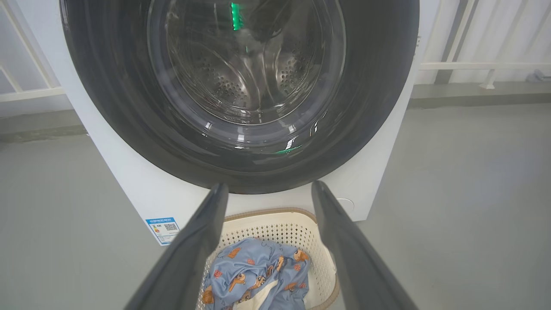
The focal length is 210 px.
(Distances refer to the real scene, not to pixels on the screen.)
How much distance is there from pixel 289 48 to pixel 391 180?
0.626 metres

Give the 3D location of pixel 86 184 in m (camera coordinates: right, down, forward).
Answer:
(-0.706, 0.132, 0.780)

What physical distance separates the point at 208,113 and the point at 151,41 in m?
0.139

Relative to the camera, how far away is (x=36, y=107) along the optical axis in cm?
96.3

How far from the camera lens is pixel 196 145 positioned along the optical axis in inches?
15.19

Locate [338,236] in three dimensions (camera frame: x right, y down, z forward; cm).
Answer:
(2.6, 3.5, 8.7)

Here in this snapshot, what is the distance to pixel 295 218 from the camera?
511 mm

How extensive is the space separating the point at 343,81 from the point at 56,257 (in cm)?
84.0

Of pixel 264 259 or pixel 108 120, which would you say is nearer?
pixel 108 120

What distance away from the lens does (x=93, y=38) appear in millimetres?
272

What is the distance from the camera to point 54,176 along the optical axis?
802 mm

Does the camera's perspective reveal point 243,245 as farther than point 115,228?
No

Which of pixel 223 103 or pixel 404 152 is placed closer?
pixel 223 103

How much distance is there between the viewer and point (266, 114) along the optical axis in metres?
0.432

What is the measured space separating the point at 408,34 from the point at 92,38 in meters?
0.420

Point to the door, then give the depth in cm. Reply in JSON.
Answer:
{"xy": [108, 108], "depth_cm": 32.0}

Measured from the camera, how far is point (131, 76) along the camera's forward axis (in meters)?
0.313

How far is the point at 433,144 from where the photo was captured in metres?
0.938
